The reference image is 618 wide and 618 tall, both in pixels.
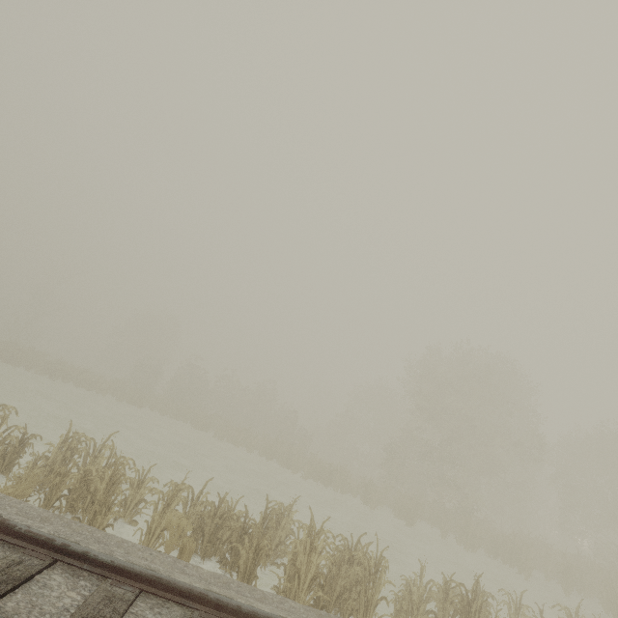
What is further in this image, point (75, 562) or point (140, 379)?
point (140, 379)

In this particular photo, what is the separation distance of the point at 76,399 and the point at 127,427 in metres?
7.67

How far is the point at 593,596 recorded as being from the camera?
17516 mm

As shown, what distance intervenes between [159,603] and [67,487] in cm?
435

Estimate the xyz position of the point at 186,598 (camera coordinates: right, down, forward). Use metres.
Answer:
(-1.67, 3.95, 4.22)

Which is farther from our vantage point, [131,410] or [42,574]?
[131,410]

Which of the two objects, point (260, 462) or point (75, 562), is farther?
point (260, 462)

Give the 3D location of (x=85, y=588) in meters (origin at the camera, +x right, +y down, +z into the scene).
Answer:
(-2.83, 3.54, 3.91)

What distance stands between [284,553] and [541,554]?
66.0 ft

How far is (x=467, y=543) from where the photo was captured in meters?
18.3

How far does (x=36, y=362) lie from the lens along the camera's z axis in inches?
1087

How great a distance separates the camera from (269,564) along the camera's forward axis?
7914 mm

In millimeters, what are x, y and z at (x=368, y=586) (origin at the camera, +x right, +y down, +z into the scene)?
(1252, 5854, 6516)

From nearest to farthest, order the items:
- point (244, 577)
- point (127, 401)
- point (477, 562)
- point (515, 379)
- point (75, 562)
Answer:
point (75, 562) → point (244, 577) → point (477, 562) → point (515, 379) → point (127, 401)

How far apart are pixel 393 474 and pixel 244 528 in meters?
20.9

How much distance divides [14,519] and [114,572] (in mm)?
2030

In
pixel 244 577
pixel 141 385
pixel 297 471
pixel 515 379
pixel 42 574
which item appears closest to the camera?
pixel 42 574

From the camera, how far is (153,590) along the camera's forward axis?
4176 millimetres

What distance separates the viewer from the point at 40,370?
90.1ft

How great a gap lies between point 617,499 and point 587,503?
242cm

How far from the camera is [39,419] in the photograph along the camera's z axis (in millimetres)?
15750

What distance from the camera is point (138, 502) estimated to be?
7.61 m
